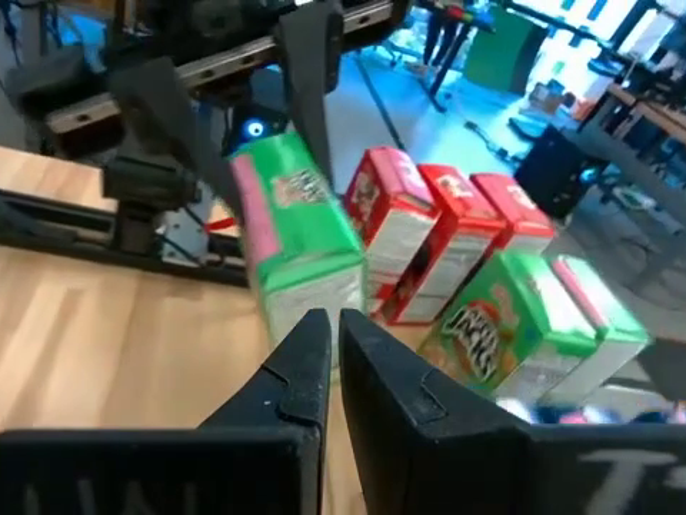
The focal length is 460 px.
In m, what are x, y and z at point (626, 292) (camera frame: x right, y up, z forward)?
(1.699, -0.211, 2.958)

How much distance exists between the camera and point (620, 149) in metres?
3.343

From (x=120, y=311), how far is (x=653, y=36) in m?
4.540

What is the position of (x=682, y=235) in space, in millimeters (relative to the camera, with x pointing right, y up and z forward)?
(1959, 129, 2872)

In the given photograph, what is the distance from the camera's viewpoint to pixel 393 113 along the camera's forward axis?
3.839m

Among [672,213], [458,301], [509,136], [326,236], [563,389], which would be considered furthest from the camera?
[509,136]

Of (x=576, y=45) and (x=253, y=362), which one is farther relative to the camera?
(x=576, y=45)

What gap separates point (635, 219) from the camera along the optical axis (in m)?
3.303

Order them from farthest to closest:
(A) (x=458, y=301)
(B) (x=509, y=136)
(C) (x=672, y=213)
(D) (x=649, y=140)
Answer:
(B) (x=509, y=136) → (D) (x=649, y=140) → (C) (x=672, y=213) → (A) (x=458, y=301)

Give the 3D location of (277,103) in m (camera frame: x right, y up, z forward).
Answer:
(-0.278, 0.650, 1.941)

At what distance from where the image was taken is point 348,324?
97 millimetres

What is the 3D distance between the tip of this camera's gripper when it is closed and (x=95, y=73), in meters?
0.164

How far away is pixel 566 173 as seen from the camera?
10.677ft

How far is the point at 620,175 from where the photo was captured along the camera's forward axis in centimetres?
350.1

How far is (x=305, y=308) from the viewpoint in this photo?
17.1 centimetres

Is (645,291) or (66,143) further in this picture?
(645,291)

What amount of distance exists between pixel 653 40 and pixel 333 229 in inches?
180.72

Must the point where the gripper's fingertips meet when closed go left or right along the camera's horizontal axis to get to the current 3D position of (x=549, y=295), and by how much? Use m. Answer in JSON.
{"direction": "right", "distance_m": 0.123}

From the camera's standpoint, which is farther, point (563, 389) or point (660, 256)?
point (660, 256)

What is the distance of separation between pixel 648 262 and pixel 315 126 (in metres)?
3.661

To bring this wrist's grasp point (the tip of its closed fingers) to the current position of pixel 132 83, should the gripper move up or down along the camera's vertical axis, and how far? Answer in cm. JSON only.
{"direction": "up", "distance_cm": 8.8}

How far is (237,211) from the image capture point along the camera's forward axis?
0.603ft

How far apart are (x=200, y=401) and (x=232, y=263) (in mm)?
188

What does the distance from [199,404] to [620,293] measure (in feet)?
10.012

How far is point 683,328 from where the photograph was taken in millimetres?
2889

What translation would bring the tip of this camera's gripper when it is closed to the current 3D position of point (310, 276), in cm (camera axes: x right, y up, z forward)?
(-1.1, 1.1, 5.3)

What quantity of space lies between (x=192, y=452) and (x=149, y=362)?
18.20 inches
